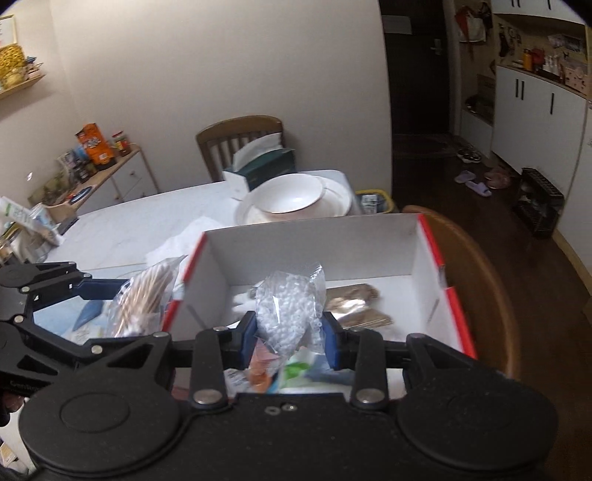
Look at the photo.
What's the depth to the surface at (76, 187)? I need it in centimetres. 105.7cm
Along the viewing direction, how far away is the surface at (213, 174)? I need it in centimetres. 135.5cm
Pick the nearer of the surface at (371, 379) and the surface at (94, 150). the surface at (371, 379)
what is distance of the surface at (98, 121) to the camera
I need it in centimetres. 113.8cm
What's the spatial distance between the surface at (242, 232) and the surface at (98, 121)? I need it in centimetres. 147.1cm
The surface at (242, 232) is how far from the camera? I need it in centimetres. 34.8cm
So how far away from us is the surface at (241, 246) in this picture? I need it in centimetres. 36.3cm
Measure the straight-line distance from the surface at (76, 187) to the surface at (94, 150). I need it in centimetres. 20.8cm
